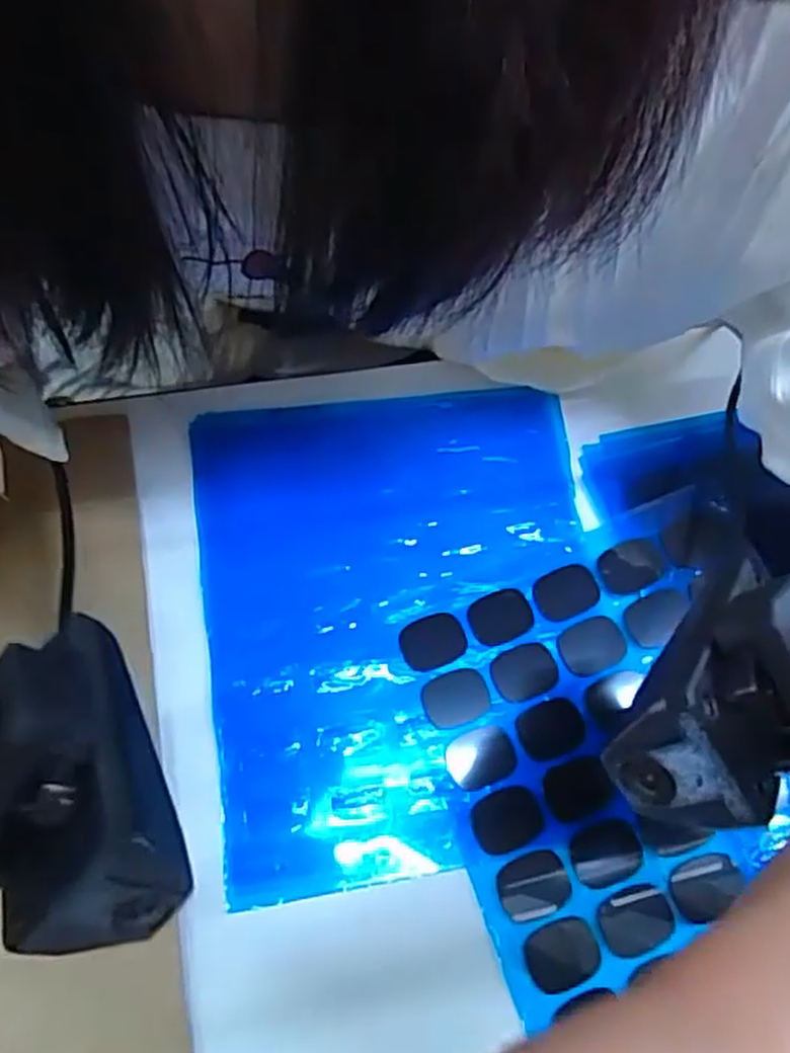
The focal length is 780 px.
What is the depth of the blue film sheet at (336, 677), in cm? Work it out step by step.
Endpoints: (386, 398), (386, 883)
Physical span ≈ 18.6 cm
Span in the image = 883 - 398 = 485 px
Distance = focal length × physical span / span in the image = 780 × 18.6 / 485 = 29.9 cm
